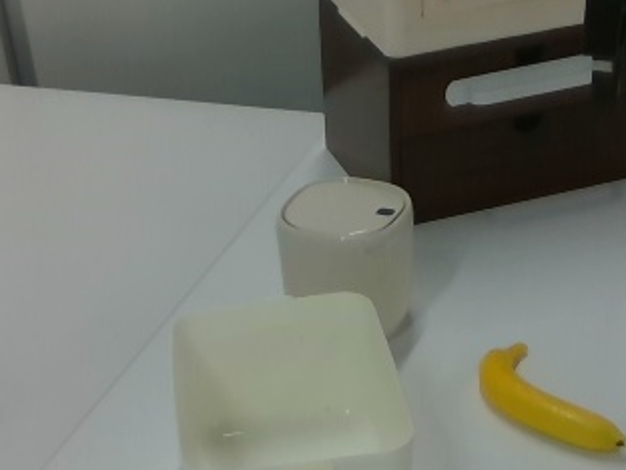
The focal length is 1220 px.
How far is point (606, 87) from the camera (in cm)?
100.6
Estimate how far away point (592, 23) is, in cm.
96.1
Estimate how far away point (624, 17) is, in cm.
98.0
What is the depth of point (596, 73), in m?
1.00
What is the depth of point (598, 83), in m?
1.01
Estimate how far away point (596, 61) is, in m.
0.99
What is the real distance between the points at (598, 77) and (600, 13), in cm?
6.1
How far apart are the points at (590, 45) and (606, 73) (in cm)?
3.5
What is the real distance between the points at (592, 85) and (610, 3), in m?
0.08
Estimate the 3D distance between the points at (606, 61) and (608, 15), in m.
0.05
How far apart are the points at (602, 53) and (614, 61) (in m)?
0.03
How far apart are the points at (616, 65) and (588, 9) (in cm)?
6.2
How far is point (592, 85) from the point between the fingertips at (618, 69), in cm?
5.1
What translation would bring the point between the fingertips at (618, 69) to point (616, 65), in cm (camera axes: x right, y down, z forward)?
-1.6, 1.1, -5.5
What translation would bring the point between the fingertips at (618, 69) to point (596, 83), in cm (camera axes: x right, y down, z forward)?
-3.0, 2.3, -4.5
